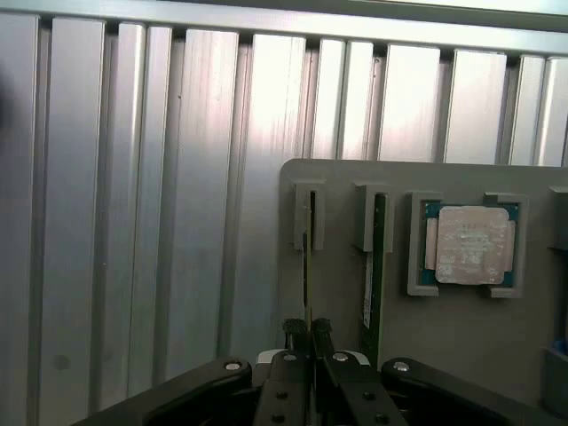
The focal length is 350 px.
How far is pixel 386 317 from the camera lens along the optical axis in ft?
0.669

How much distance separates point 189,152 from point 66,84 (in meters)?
0.084

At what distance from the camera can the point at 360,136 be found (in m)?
0.207

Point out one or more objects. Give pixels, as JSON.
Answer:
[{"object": "edge-on ram", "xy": [307, 265]}]

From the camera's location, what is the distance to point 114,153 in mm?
209

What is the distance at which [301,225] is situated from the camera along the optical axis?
190 millimetres

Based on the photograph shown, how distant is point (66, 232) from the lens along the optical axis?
0.211 meters

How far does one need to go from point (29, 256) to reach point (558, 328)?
1.051 ft

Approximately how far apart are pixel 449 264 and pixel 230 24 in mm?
186

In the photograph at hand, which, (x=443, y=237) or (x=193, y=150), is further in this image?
(x=193, y=150)

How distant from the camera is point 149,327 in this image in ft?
0.701

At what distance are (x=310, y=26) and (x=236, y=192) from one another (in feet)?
0.351

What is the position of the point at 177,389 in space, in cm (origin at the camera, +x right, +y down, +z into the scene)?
(-2.6, 4.3, 8.6)

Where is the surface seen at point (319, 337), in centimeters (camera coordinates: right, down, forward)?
(1.3, 4.4, 12.7)

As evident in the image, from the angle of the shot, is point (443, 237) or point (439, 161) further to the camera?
point (439, 161)

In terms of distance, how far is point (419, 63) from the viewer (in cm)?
20.5

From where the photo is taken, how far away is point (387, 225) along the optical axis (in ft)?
0.585
